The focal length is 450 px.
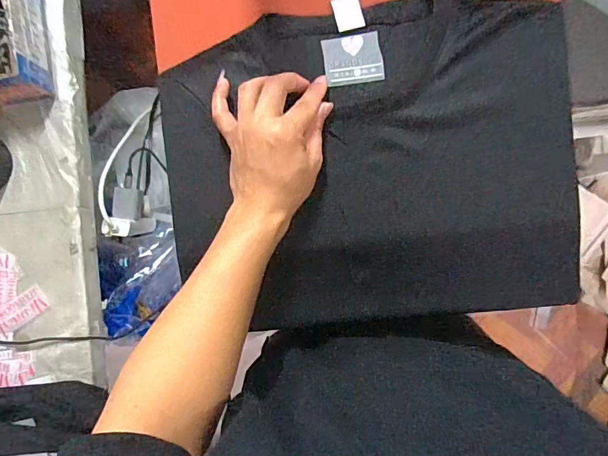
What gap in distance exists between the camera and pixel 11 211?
0.608 metres

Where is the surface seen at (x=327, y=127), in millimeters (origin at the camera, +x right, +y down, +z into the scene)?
(23, -98, 444)

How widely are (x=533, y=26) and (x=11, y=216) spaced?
0.661 meters

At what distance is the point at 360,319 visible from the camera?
44.3 cm

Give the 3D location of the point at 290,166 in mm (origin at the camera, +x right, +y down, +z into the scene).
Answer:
(-12, -53, 394)

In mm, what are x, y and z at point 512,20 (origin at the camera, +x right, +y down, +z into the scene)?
(192, -191, 423)

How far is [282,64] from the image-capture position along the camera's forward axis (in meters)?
0.459

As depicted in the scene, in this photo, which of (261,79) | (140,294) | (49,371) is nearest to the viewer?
(261,79)

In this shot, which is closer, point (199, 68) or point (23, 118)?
point (199, 68)

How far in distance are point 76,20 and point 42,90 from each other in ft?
0.426

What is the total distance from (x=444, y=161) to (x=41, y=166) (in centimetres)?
52.6

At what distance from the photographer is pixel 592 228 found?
1264 mm

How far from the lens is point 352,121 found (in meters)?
0.442

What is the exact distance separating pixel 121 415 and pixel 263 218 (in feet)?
0.621

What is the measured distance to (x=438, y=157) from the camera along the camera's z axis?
444 millimetres

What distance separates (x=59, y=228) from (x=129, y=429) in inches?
15.50

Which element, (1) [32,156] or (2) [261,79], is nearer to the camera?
(2) [261,79]

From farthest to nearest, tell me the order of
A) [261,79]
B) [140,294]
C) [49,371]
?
[140,294] > [49,371] > [261,79]

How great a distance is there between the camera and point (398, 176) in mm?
449

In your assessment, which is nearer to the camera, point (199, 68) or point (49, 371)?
point (199, 68)

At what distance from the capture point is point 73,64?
2.064ft

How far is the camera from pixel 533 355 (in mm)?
1310

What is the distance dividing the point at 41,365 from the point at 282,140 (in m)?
0.489
